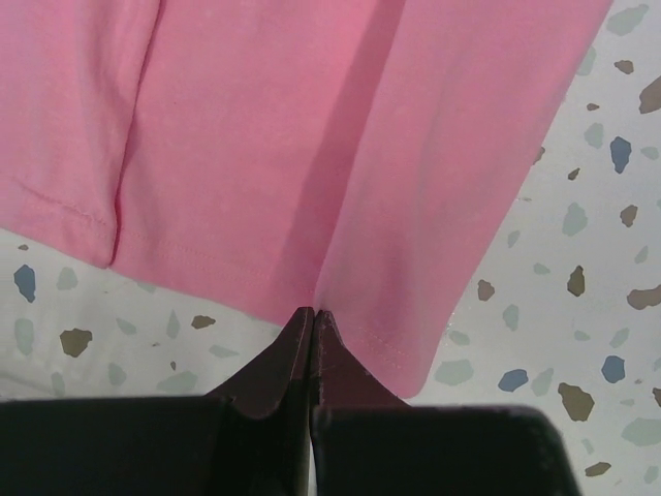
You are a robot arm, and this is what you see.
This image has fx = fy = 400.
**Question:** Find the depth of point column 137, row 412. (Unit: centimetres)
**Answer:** 3.3 cm

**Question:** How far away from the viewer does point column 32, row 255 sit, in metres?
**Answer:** 0.201 m

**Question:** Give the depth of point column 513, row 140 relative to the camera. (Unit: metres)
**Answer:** 0.179 m

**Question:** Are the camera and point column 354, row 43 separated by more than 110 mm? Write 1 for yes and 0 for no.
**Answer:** 1

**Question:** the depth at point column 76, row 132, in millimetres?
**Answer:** 185 mm

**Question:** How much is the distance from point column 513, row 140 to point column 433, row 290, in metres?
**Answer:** 0.078 m

